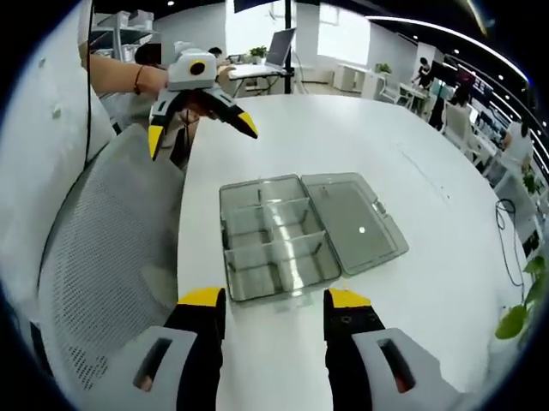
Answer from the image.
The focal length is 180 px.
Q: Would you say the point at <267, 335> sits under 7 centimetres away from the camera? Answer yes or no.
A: no
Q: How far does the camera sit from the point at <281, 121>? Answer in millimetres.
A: It's 502 millimetres away.
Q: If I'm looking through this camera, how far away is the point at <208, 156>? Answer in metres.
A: I'd say 0.385 metres.
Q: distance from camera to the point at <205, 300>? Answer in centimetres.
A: The point at <205, 300> sits about 8.3 centimetres away.
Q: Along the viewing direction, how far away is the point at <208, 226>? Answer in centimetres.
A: The point at <208, 226> sits about 26.4 centimetres away.
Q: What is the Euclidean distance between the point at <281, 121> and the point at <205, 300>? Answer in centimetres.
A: That's roughly 52.8 centimetres.
